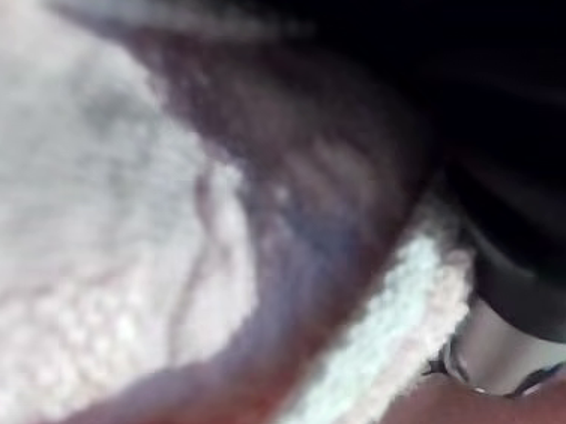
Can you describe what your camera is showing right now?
It's a blurry close-up of pale, fuzzy, towel-like fabric beside a dark purplish-brown area, with a pale green and pinkish fuzzy strip and a shiny metallic part at the lower right.
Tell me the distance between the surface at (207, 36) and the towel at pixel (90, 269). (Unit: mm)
44 mm
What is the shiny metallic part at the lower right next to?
It is next to the fuzzy pale green and pinkish strip.
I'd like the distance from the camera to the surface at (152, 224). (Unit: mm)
82 mm
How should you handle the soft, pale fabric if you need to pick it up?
Pinch a fold of it gently but securely and lift slowly so it doesn't slip or snag.
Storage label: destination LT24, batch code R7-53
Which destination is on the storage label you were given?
The destination on the label is LT24.
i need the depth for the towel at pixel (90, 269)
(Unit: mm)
79 mm
